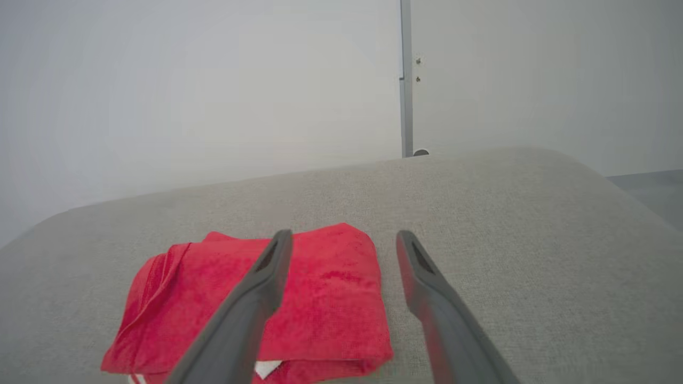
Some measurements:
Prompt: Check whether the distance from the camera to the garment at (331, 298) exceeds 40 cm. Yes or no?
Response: No.

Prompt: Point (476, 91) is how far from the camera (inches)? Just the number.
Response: 24.8

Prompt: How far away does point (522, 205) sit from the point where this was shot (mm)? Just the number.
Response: 306

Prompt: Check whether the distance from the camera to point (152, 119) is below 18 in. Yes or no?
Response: No.

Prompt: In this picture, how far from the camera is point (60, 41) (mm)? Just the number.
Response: 550

